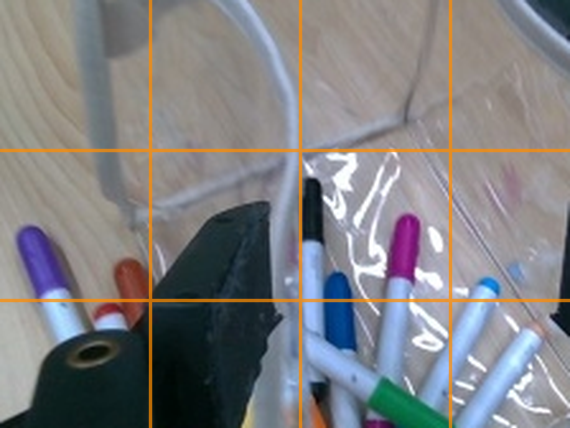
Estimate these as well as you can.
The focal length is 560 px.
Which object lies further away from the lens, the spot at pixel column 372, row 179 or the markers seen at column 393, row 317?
the spot at pixel column 372, row 179
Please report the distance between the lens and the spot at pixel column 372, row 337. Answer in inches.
about 12.4 in
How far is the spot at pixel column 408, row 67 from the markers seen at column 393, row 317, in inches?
about 8.3 in
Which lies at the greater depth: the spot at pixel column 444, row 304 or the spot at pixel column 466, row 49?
the spot at pixel column 466, row 49
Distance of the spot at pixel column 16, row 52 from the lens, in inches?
about 16.5 in
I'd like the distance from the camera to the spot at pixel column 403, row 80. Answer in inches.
about 16.3 in
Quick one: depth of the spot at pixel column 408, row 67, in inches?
about 16.6 in
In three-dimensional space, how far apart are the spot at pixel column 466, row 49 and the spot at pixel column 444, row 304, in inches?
about 8.8 in
